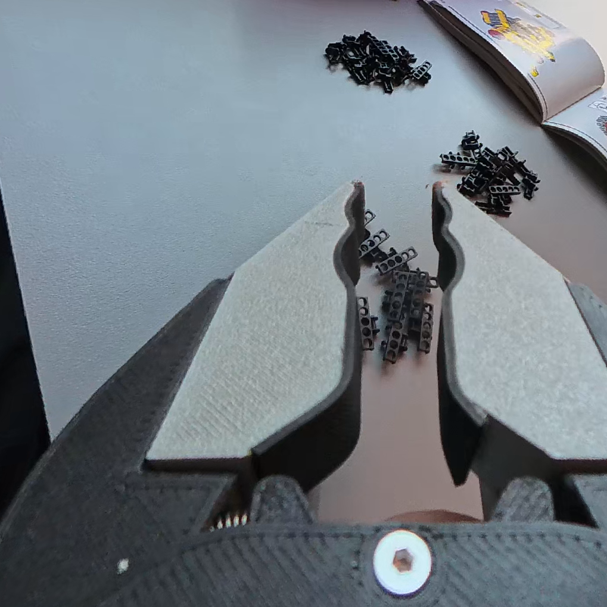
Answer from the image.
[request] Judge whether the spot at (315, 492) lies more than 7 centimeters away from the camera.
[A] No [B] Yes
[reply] [B]
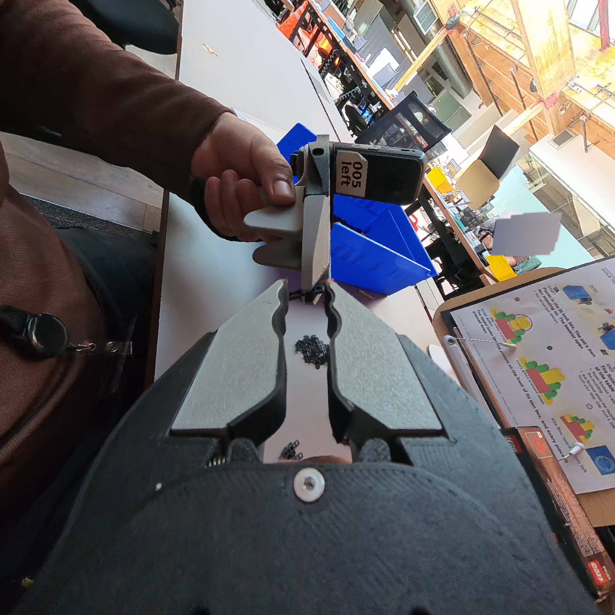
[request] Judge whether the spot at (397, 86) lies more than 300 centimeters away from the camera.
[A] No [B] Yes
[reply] [B]
